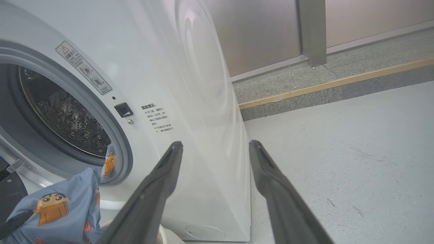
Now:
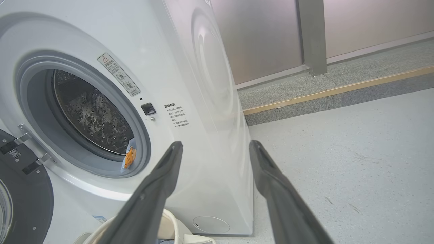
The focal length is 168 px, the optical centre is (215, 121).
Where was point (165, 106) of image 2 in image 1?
[143, 107]
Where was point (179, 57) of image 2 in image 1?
[157, 45]
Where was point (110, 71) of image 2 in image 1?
[73, 64]
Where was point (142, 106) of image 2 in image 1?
[116, 107]
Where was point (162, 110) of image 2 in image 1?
[140, 112]
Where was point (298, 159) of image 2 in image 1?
[297, 156]
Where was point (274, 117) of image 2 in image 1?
[272, 111]
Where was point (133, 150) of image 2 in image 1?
[113, 156]
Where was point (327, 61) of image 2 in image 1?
[327, 51]
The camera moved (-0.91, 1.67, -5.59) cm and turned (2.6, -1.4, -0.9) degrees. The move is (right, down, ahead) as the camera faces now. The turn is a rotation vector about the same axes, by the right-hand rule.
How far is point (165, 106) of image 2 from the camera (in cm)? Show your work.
Same point in image 1: (143, 107)
Lens distortion: small
Corrected for the turn = (143, 107) rotated by (-2.6, 1.4, 0.9) degrees = (148, 114)
Disparity in x = 148 − 165 = -17 px
Pixels from centre = 148 − 215 = -67 px
Depth = (focal length × move right − pixels from centre × move ahead) / disparity = (168 × (-0.91) − (-67) × (-5.59)) / (-17) = (-152.88 − 374.53) / (-17) = -527.41 / (-17) = 31.0 cm
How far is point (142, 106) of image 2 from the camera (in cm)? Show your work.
Same point in image 1: (116, 107)
Lens distortion: small
Corrected for the turn = (116, 107) rotated by (-2.6, 1.4, 0.9) degrees = (122, 113)
Disparity in x = 122 − 142 = -20 px
Pixels from centre = 122 − 215 = -93 px
Depth = (focal length × move right − pixels from centre × move ahead) / disparity = (168 × (-0.91) − (-93) × (-5.59)) / (-20) = (-152.88 − 519.87) / (-20) = -672.75 / (-20) = 33.6 cm
